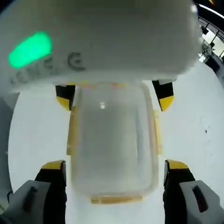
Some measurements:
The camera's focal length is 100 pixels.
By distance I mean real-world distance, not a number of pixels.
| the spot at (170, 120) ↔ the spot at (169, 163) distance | 15.5 centimeters. |
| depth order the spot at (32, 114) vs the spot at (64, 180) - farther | The spot at (32, 114). |
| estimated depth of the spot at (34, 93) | 20.7 centimeters. |
